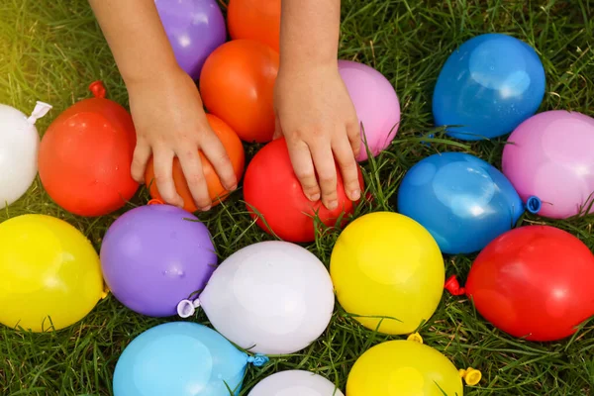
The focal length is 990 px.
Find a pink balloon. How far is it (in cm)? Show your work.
Location: (372, 105)
Edges: (358, 63), (385, 148)
Size in the image = √((385 - 358)² + (148 - 63)²) = 89 px
Physical size ≈ 7.2 cm
Depth = focal length × physical size / size in the image = 990 × 7.2 / 89 = 80.1 cm
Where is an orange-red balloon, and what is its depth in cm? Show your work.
Location: (89, 156)
Edges: (82, 215), (98, 81)
Size in the image = √((98 - 82)² + (215 - 81)²) = 135 px
Physical size ≈ 10.7 cm
Depth = focal length × physical size / size in the image = 990 × 10.7 / 135 = 78.5 cm
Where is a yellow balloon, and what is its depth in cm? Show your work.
Location: (387, 272)
Edges: (360, 217), (415, 329)
Size in the image = √((415 - 360)² + (329 - 217)²) = 125 px
Physical size ≈ 9.3 cm
Depth = focal length × physical size / size in the image = 990 × 9.3 / 125 = 73.7 cm
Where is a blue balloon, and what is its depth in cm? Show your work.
Location: (460, 201)
Edges: (400, 185), (537, 211)
Size in the image = √((537 - 400)² + (211 - 185)²) = 139 px
Physical size ≈ 10.9 cm
Depth = focal length × physical size / size in the image = 990 × 10.9 / 139 = 77.6 cm
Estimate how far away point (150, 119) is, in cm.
76.3
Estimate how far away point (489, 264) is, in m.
0.75
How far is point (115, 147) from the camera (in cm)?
78.2
